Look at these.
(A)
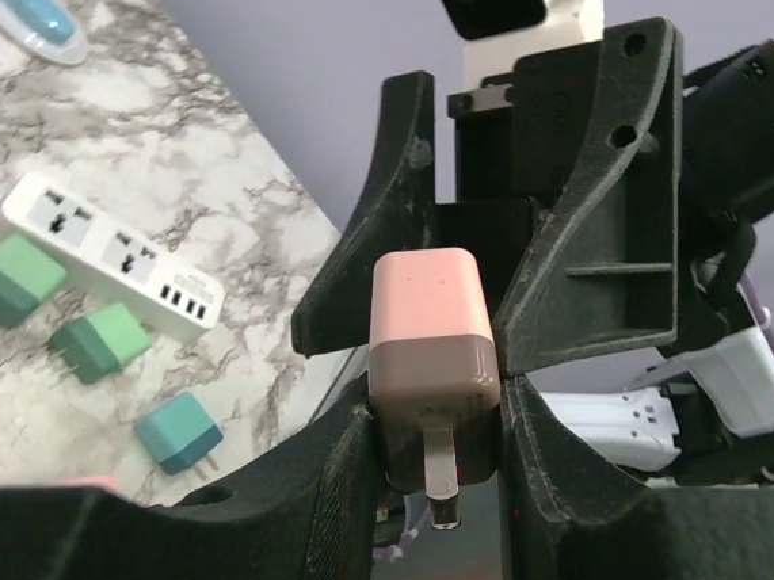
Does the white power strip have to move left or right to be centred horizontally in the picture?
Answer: Right
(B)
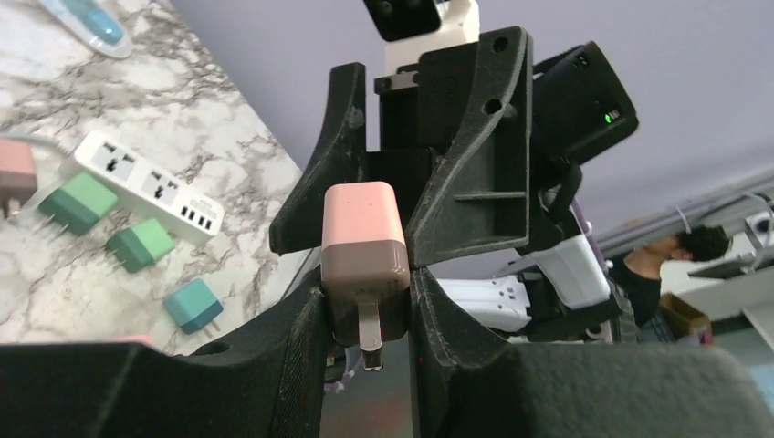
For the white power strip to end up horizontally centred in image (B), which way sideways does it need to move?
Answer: Right
